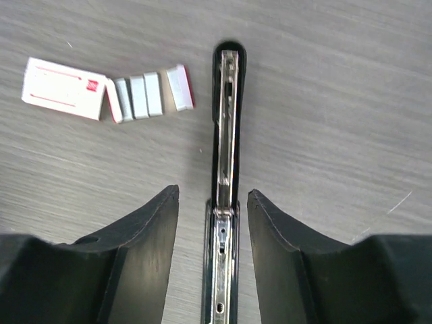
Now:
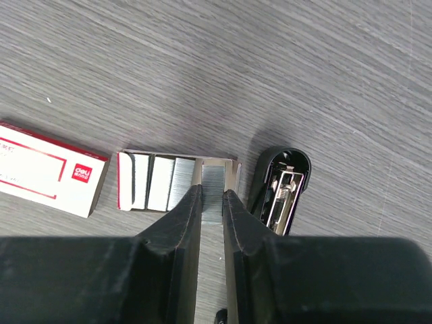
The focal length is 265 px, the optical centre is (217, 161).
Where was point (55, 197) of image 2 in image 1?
[75, 105]
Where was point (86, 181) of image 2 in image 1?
[95, 90]
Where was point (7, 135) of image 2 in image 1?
[43, 65]
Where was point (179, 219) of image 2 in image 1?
on the gripper
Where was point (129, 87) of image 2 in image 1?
[119, 27]
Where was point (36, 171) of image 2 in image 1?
[62, 87]
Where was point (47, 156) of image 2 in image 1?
[69, 76]
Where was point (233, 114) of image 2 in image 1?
[190, 35]
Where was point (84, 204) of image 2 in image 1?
[94, 108]
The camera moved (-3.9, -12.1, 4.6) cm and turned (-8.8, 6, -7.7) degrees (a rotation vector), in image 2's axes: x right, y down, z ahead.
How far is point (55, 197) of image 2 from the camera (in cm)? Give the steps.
Same point in image 1: (75, 105)
Lens distortion: small
Without the rotation = (75, 105) rotated by (8.8, -6, 7.7) degrees = (41, 32)
Parallax in y = 32 - 197 = -165 px
Pixels from centre = 32 - 161 = -129 px
Depth = (focal length * move down - pixels from centre * move ahead) / parallax = (265 * (-12.1) - (-129) * 4.6) / (-165) = (-3206.5 - (-593.4)) / (-165) = -2613.1 / (-165) = 15.8 cm
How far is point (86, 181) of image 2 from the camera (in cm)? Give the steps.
Same point in image 1: (95, 90)
Lens distortion: small
Without the rotation = (95, 90) rotated by (8.8, -6, 7.7) degrees = (66, 19)
Parallax in y = 19 - 181 = -162 px
Pixels from centre = 19 - 161 = -142 px
Depth = (focal length * move down - pixels from centre * move ahead) / parallax = (265 * (-12.1) - (-142) * 4.6) / (-162) = (-3206.5 - (-653.2)) / (-162) = -2553.3 / (-162) = 15.8 cm
